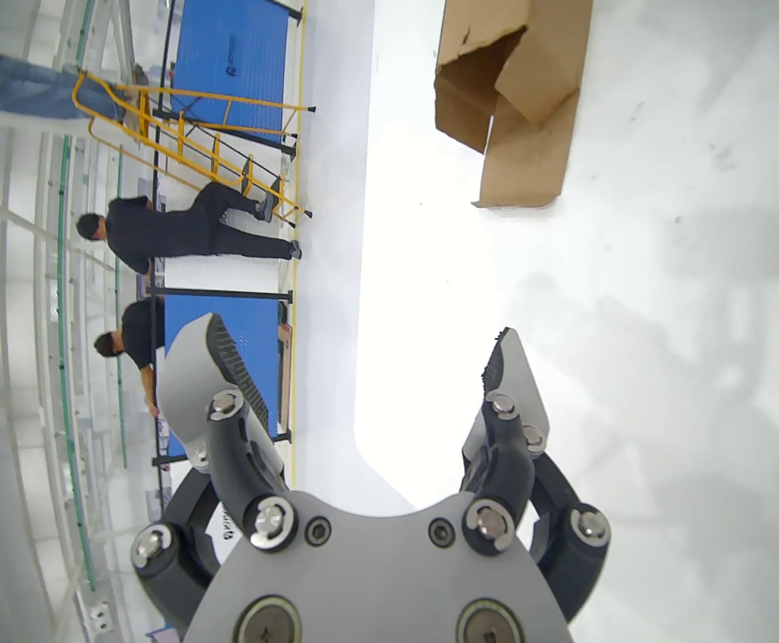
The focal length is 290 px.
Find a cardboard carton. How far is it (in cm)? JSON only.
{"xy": [509, 67], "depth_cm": 18.4}
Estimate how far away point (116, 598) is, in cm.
367.4
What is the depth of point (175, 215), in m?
2.134
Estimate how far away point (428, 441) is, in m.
0.351
